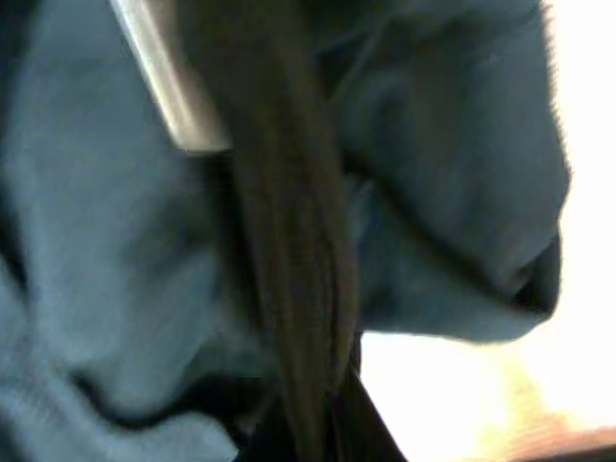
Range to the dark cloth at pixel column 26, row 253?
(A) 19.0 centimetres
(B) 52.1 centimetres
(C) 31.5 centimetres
A
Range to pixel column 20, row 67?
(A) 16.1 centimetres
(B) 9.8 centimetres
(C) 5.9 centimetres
A
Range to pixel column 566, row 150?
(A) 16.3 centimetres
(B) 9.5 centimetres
A
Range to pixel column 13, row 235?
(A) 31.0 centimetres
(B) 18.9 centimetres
B
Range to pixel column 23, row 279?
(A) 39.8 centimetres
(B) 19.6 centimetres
B
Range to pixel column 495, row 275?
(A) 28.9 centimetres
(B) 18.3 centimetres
B
